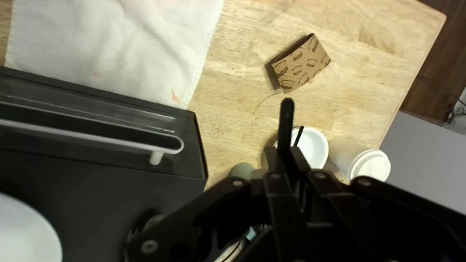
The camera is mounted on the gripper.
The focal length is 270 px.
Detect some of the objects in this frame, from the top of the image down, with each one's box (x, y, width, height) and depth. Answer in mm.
white cloth towel: [5, 0, 218, 108]; 441 mm
brown cardboard cup sleeve: [268, 34, 63, 59]; 476 mm
black toaster oven: [0, 67, 208, 195]; 281 mm
white bowl: [291, 127, 38, 41]; 588 mm
white paper cup: [329, 137, 62, 44]; 525 mm
white plate: [0, 193, 62, 69]; 278 mm

